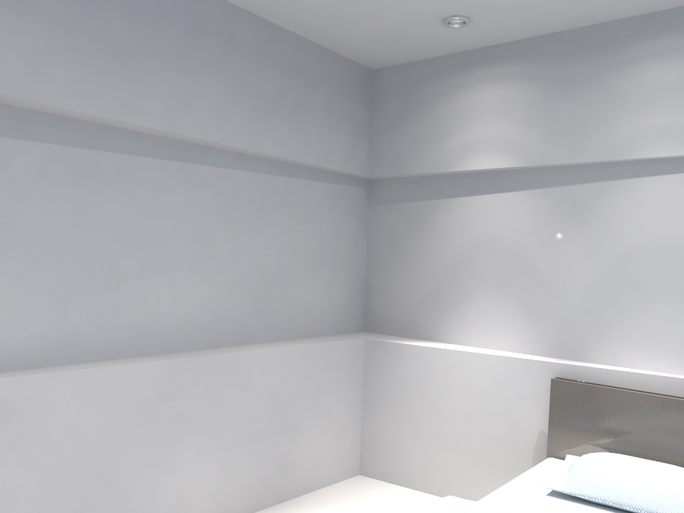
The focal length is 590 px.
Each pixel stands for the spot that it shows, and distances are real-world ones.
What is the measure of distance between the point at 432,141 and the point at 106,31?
2051 mm

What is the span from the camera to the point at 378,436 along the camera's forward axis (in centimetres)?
384

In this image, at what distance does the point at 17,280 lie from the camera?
247cm

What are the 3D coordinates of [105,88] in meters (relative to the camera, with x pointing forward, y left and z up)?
(2.59, 1.03, 0.73)

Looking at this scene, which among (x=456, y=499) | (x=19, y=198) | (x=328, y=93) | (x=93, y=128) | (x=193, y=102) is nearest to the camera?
(x=456, y=499)

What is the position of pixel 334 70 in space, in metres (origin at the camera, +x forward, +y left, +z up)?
(3.81, 0.05, 1.20)

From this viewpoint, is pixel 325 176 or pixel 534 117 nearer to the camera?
pixel 534 117

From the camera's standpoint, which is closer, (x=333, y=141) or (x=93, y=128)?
(x=93, y=128)

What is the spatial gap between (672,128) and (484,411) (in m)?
1.82

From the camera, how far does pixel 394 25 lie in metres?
3.34

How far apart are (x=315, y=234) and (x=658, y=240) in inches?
77.7

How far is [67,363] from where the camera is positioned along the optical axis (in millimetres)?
2636

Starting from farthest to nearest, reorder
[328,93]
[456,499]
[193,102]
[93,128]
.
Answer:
[328,93]
[193,102]
[93,128]
[456,499]

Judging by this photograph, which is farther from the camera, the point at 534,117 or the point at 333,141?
the point at 333,141

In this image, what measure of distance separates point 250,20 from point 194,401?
205 cm

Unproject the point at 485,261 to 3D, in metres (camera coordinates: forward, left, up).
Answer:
(3.67, -0.89, -0.03)

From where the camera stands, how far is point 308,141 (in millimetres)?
3638

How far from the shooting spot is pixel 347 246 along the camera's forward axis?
162 inches

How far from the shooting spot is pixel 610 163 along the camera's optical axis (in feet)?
10.6

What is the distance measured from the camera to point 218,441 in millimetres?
3088

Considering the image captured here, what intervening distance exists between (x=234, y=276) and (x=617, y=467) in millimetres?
2118

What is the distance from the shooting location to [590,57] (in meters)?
3.23

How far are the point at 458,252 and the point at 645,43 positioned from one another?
1538 millimetres
